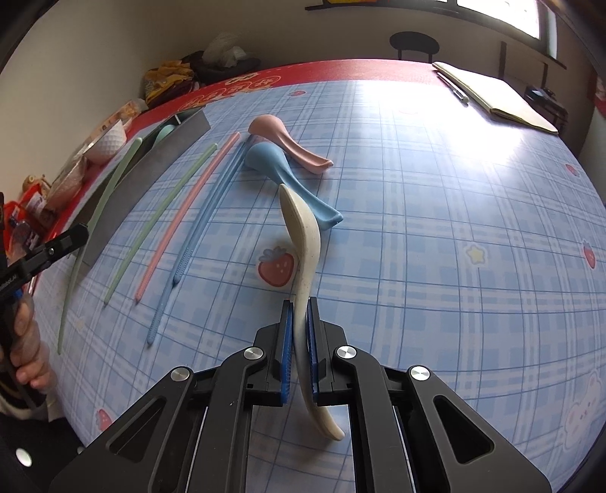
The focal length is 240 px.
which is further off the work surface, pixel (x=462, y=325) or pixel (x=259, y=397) pixel (x=259, y=397)
